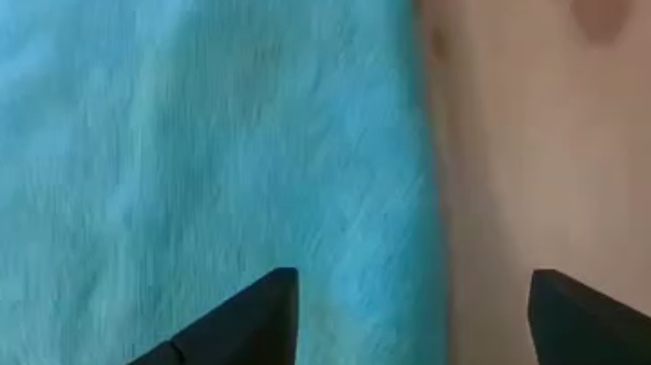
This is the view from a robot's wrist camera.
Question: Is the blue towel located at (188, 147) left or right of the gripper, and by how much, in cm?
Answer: left by 6.9 cm

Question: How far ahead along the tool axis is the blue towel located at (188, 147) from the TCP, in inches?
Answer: approx. 3.3 in

